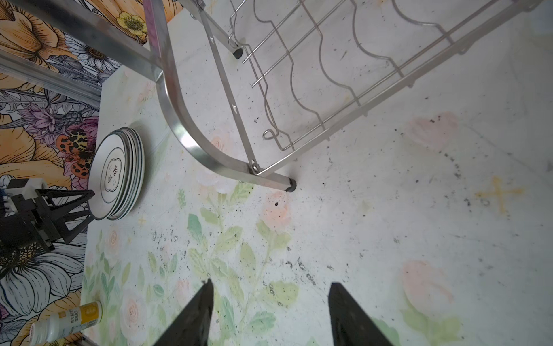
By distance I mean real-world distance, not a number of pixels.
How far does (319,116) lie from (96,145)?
2.647 feet

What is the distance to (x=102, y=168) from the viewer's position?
1.524 ft

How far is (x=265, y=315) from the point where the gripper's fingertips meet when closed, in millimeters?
182

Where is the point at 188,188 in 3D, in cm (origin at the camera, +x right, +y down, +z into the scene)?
(-14.8, 0.9, 34.7)

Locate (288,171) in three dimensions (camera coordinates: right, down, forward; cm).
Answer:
(2.2, -1.4, 24.7)

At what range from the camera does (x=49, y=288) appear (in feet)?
1.77

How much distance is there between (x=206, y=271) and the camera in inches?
11.90

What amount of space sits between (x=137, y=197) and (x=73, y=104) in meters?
0.49

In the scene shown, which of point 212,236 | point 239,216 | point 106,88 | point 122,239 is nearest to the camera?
point 239,216

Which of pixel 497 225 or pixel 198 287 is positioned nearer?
pixel 497 225

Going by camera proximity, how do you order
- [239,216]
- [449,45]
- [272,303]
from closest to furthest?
1. [449,45]
2. [272,303]
3. [239,216]

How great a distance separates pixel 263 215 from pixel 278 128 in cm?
11.1

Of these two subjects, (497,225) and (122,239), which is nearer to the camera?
(497,225)

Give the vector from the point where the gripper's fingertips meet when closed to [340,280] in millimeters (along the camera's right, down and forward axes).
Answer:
(73, 45, 109)

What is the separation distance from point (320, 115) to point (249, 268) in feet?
0.67

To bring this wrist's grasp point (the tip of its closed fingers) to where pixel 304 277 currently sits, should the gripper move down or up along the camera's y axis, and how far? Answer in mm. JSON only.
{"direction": "down", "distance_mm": 51}

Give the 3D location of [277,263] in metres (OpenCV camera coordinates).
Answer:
(0.008, 0.094, 0.242)

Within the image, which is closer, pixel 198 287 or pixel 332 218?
pixel 332 218

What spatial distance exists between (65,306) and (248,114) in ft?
2.48

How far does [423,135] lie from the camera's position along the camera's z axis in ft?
0.59

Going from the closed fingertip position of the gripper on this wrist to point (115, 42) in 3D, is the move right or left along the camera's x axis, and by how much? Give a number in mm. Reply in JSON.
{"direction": "left", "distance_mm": 91}

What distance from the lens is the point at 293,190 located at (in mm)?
240

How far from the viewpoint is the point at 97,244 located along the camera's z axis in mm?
529

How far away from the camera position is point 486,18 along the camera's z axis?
16.5 cm

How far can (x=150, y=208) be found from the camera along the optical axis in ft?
1.33

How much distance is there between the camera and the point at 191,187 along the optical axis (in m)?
0.34

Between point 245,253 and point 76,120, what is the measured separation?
2.507 ft
